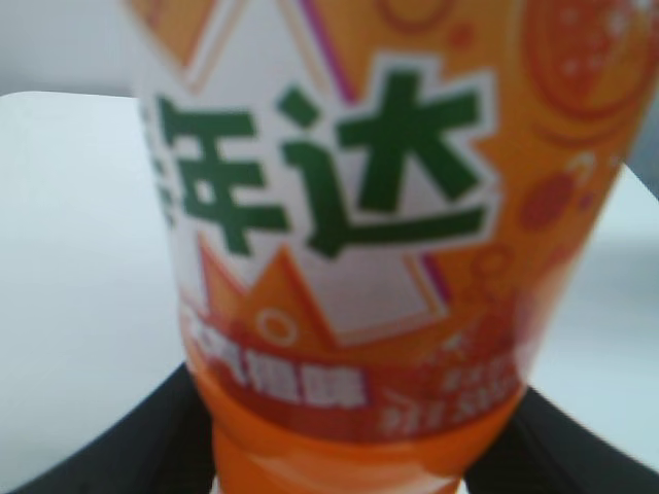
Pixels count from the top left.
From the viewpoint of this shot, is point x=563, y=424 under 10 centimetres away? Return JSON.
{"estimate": true}
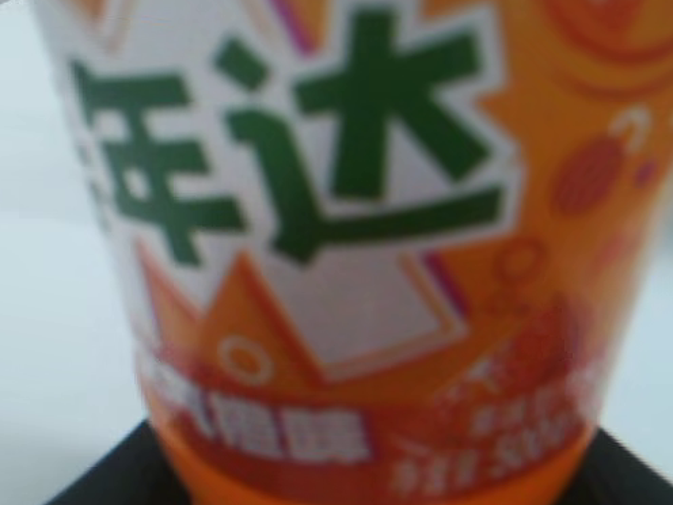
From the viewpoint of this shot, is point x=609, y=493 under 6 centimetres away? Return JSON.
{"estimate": false}
